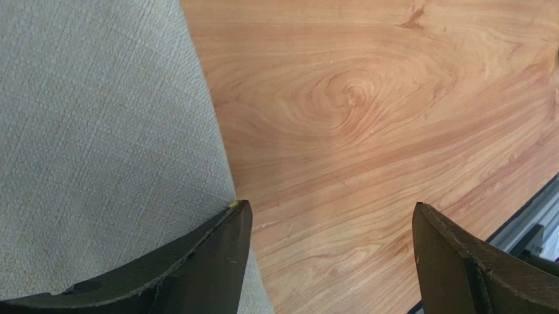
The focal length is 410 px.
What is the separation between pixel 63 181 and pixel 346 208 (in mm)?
132

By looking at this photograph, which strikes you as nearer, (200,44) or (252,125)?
(200,44)

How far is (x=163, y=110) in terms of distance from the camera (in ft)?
0.437

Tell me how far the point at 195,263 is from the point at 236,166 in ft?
0.218

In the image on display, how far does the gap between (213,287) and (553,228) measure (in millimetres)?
681

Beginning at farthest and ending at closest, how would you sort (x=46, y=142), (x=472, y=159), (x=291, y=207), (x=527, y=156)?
(x=527, y=156)
(x=472, y=159)
(x=291, y=207)
(x=46, y=142)

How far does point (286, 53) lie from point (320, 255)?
0.100 m

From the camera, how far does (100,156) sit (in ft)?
0.405

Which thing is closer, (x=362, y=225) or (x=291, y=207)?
(x=291, y=207)

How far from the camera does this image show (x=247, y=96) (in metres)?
0.154

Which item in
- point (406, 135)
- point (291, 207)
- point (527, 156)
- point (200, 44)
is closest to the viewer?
point (200, 44)

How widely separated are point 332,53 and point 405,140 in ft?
0.279

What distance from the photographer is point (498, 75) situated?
12.59 inches

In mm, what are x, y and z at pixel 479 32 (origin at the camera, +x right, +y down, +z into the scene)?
(144, -90, 278)

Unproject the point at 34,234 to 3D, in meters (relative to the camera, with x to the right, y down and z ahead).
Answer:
(-0.064, 0.020, 0.116)

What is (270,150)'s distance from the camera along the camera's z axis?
0.548 ft

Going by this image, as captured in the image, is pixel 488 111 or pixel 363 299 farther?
pixel 488 111

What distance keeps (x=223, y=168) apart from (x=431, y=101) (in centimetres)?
15.6

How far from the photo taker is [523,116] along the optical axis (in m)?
0.388

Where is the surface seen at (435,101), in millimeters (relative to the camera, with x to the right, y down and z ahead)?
(100, -36, 254)

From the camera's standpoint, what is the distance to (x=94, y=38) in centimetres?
11.6

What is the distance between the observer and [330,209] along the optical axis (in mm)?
202

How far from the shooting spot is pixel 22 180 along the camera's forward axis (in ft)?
0.367
